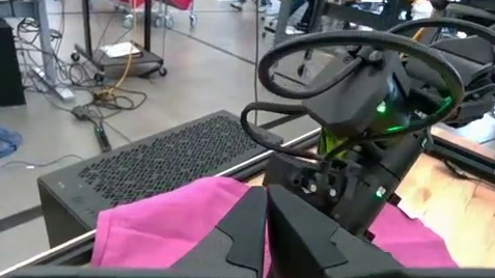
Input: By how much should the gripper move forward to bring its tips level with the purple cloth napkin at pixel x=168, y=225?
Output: Approx. 267 mm.
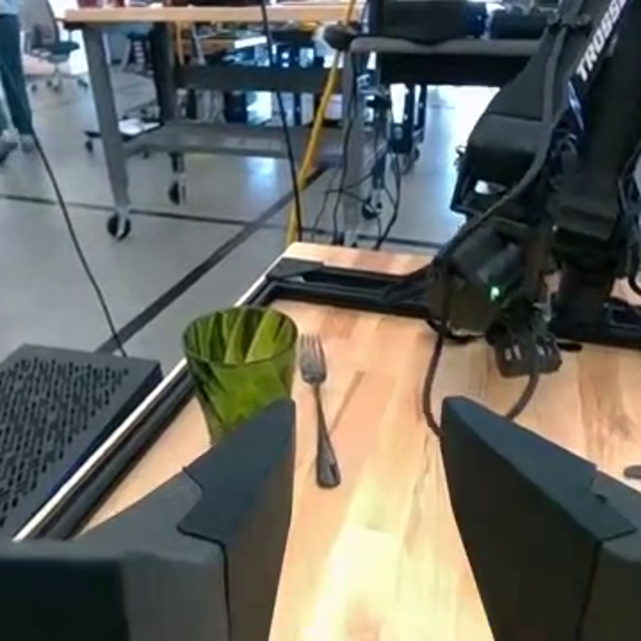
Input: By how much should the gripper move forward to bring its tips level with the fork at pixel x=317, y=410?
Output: Approx. 393 mm.
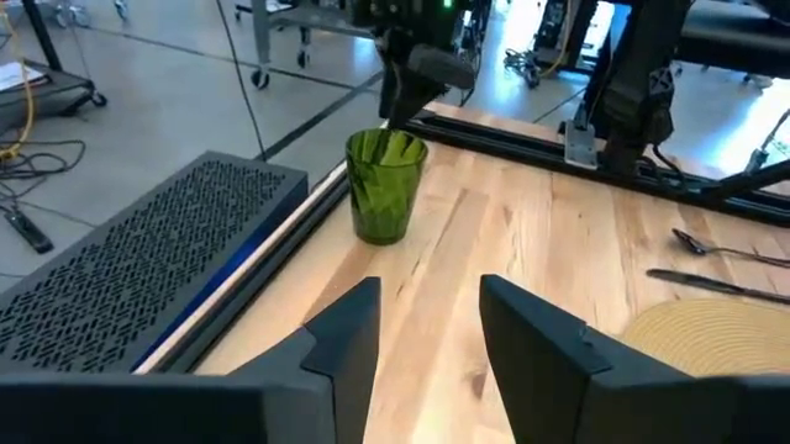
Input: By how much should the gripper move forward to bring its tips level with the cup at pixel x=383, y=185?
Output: Approx. 324 mm.
